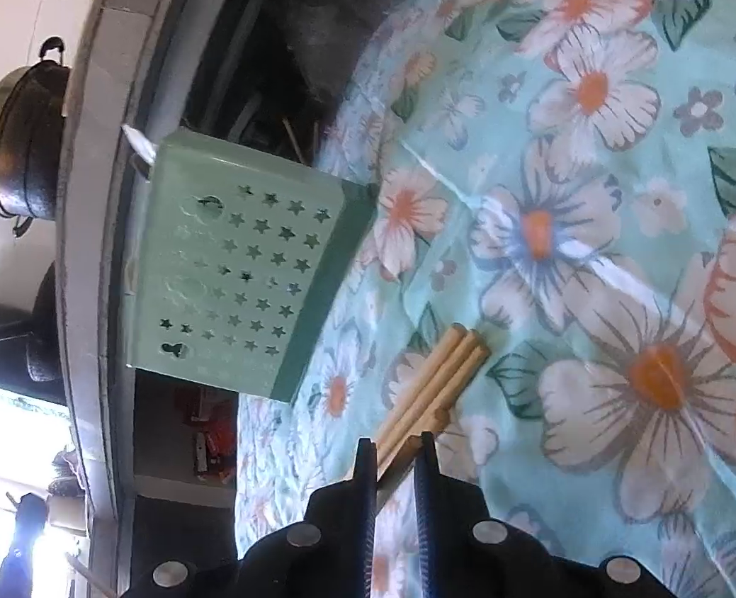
Q: Depth reading at the point at 134,458? Answer in a sentence.
A: That's 90.6 cm.
Q: I need to know if the point at 601,30 is closer than 23 cm to the camera. Reply YES or NO.
A: YES
Q: I'm trying to figure out if the point at 231,342 or the point at 647,336 is closer to the camera. Which? Answer in a sentence.
A: The point at 647,336 sits closer.
Q: How far from the camera would you say the point at 703,494 is? Tell me briefly.
A: Estimated at 6.8 cm.
Q: Depth to the point at 115,509, please. Answer in a sentence.
A: It's 88.5 cm away.
Q: Could you tell me how far apart the point at 693,484 and the point at 134,458 really are? Tell me briefly.
A: Straight line: 111.1 cm.
Q: How far off is the point at 693,484 from whoever took this picture? Answer in a sentence.
A: It's roughly 7.1 cm from the lens.
